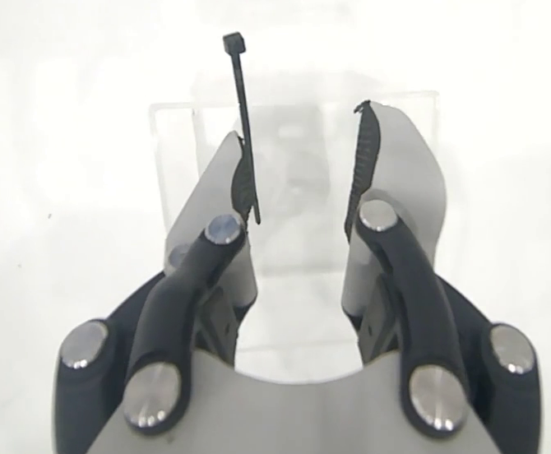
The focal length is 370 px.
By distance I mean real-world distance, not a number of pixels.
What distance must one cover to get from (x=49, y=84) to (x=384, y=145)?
0.139 meters

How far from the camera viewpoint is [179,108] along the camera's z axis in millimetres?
155

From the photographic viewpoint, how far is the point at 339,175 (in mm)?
165

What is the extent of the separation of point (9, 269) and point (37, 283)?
1.3 centimetres

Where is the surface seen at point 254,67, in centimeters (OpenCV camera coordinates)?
(-0.9, -6.7, 14.5)

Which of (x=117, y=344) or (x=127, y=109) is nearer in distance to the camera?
(x=117, y=344)

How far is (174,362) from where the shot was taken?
71 millimetres

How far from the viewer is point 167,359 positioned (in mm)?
71

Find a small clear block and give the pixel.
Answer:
[173, 155]

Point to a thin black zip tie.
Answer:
[243, 115]

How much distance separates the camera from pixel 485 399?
0.069 meters

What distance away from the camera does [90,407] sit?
76mm

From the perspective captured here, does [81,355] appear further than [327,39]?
No

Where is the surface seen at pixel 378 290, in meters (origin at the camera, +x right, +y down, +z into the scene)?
(0.023, 0.013, 0.084)

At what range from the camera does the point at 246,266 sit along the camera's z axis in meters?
0.095

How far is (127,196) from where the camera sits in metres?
0.175

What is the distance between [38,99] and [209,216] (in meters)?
0.111

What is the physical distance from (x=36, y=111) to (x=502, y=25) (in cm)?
20.0

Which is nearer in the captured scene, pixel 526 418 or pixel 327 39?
pixel 526 418
